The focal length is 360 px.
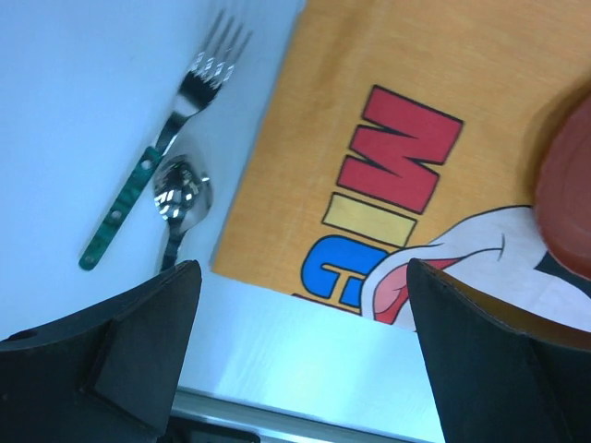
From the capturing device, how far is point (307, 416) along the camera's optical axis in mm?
360

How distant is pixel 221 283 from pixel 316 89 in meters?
0.168

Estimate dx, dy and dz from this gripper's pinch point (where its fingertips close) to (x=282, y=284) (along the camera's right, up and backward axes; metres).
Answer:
(-0.016, -0.033, -0.150)

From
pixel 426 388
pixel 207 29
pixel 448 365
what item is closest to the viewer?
pixel 448 365

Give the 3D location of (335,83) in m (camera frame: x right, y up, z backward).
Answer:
(0.024, 0.094, -0.243)

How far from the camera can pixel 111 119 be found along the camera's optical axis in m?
0.245

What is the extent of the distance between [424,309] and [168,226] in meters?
0.208

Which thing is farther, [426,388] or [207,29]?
[426,388]

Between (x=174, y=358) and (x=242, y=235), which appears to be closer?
(x=174, y=358)

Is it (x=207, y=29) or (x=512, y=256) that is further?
(x=512, y=256)

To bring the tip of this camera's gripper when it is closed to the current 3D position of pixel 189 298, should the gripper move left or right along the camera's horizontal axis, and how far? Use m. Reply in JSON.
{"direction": "left", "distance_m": 0.043}

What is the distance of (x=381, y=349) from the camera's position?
0.332 metres

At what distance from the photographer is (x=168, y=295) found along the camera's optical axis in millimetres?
114

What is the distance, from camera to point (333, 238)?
0.939 feet

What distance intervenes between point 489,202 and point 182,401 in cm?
32.6

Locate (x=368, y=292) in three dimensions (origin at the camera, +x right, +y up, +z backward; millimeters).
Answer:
(58, -60, -307)

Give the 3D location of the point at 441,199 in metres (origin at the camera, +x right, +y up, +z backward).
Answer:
(0.110, 0.017, -0.279)

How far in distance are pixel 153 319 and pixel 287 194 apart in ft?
0.580

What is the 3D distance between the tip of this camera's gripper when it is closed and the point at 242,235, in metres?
0.139

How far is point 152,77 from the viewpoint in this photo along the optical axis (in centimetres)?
23.7

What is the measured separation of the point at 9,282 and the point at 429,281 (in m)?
0.322

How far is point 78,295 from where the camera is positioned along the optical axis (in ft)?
0.961

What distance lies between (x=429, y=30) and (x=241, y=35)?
12.3cm

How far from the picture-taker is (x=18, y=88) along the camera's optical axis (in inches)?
9.25

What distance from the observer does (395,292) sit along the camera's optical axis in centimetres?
30.9

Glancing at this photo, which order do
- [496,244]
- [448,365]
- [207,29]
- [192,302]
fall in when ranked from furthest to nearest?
[496,244] → [207,29] → [192,302] → [448,365]

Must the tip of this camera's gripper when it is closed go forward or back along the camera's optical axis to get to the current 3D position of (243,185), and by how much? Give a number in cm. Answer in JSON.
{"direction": "forward", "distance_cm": 11.7}
